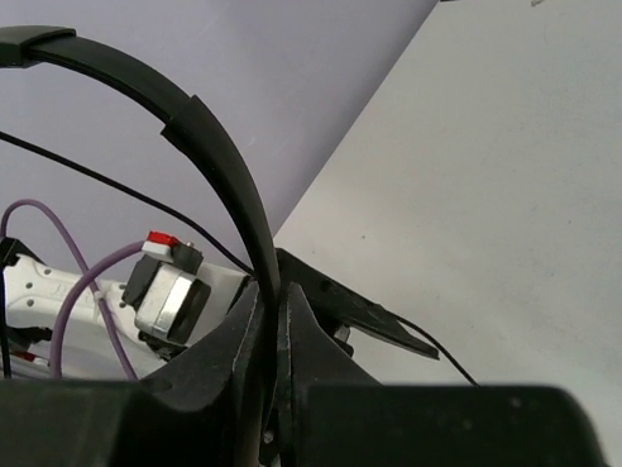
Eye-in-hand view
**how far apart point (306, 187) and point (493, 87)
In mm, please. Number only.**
429

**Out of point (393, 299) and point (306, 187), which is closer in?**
point (393, 299)

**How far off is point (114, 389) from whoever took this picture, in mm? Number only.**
34

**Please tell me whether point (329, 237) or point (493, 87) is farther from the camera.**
point (329, 237)

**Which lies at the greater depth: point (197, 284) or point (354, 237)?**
point (354, 237)

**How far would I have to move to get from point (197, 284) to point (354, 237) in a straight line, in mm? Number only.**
507

